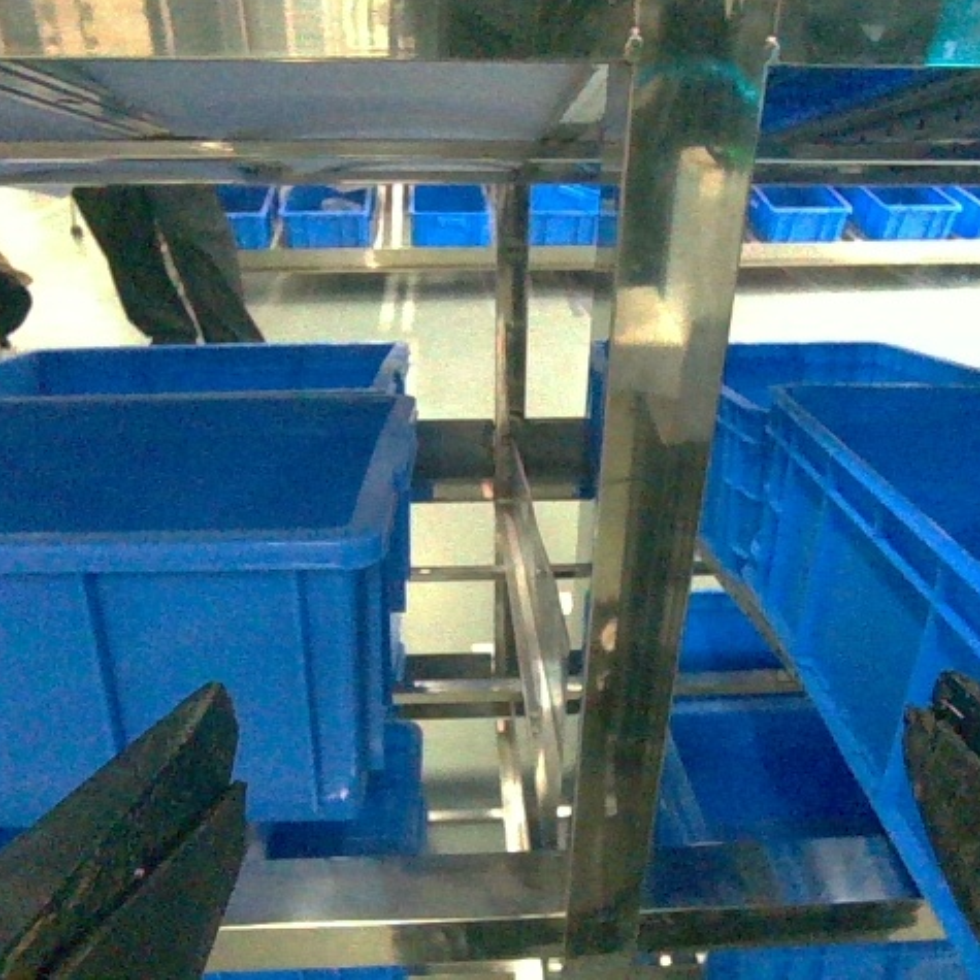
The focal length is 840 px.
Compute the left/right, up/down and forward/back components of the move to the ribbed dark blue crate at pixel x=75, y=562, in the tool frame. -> 20.0 centimetres left; 13.7 centimetres down; 23.0 centimetres forward.
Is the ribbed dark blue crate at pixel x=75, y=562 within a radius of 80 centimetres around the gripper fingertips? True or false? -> True.
